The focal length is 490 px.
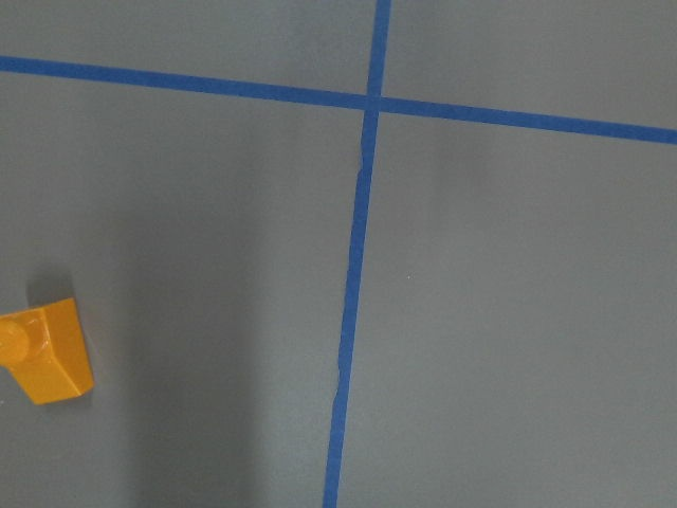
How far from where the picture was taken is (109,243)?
0.335 meters

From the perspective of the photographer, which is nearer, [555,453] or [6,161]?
[6,161]

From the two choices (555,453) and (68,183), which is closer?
(68,183)

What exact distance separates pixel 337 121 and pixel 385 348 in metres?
0.162

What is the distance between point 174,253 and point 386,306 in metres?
0.152

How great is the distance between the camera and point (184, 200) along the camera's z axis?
33.5 centimetres

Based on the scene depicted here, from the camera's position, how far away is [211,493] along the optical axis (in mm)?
348

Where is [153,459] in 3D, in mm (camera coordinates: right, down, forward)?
(-131, 146, 345)

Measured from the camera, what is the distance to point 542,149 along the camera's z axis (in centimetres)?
34.2

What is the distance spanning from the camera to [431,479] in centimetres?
35.4

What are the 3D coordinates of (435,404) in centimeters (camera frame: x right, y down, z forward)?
(6.8, 10.9, 35.1)

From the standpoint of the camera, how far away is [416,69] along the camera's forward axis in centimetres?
33.5

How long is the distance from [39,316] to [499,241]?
30.5 centimetres

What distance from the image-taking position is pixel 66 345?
318mm

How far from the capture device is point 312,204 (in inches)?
13.32

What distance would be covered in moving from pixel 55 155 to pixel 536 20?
0.341m

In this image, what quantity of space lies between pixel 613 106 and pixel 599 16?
63 mm

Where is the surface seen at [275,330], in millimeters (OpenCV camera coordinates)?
(-45, 55, 343)

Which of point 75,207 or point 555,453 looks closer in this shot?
point 75,207

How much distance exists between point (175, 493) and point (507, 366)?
25.3 centimetres

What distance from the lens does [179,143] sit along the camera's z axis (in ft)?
1.090
